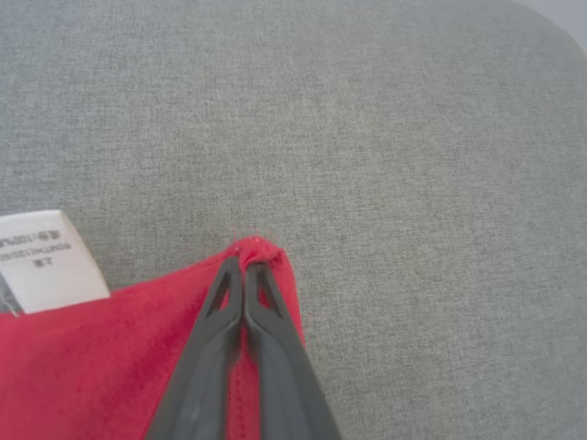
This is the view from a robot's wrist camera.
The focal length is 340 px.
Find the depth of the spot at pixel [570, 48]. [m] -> I'd say 0.242 m.
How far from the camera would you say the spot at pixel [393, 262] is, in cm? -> The depth is 14.8 cm.
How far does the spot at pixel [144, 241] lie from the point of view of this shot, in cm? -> The depth is 12.7 cm.
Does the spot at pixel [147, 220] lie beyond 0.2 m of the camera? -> No.
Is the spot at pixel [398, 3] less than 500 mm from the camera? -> Yes.
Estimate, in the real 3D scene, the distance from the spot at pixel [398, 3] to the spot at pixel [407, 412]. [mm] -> roughly 219 mm
